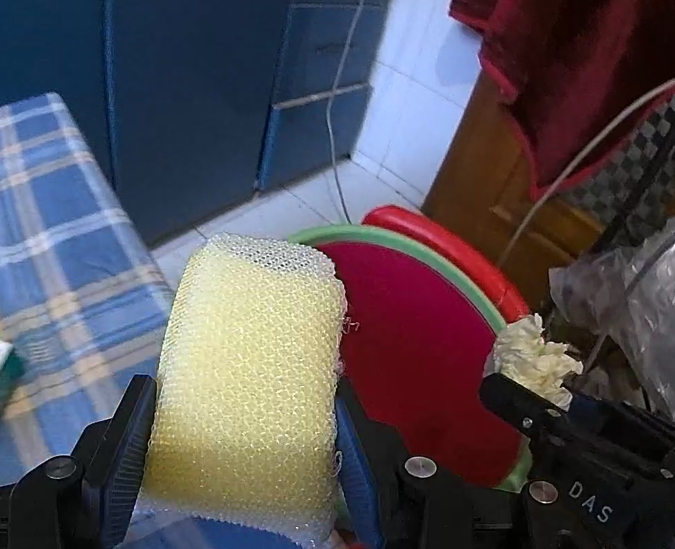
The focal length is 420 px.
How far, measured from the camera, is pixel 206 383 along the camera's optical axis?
0.102 metres

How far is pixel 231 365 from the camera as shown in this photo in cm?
10.6

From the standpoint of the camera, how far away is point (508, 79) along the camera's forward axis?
0.605m

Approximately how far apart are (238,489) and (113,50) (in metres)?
0.619

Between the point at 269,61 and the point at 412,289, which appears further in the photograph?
the point at 269,61

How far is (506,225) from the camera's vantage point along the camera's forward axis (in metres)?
0.967

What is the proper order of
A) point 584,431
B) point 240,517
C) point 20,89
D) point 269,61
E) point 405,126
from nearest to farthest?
point 240,517 < point 584,431 < point 20,89 < point 269,61 < point 405,126

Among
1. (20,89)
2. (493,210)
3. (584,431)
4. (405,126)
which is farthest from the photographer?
(405,126)

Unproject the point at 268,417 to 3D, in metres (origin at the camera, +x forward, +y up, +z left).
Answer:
(0.100, -0.035, 0.016)

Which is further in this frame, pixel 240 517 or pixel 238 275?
pixel 238 275

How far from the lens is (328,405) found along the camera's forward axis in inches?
4.18

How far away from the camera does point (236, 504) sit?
3.49 inches

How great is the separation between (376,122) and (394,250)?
92.8 centimetres

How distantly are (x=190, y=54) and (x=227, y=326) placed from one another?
0.657 meters

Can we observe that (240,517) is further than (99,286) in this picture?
No

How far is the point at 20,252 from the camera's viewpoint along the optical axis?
17.6 centimetres

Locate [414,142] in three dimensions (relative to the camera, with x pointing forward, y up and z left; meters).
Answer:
(1.156, 0.369, -0.230)

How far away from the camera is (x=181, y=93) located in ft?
2.132

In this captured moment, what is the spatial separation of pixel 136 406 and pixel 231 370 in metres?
0.027

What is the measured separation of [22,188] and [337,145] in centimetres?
105.5

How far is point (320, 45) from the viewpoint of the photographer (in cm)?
85.5

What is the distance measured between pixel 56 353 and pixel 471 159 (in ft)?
3.162

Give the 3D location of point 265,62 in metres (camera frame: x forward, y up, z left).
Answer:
(0.760, 0.421, 0.126)
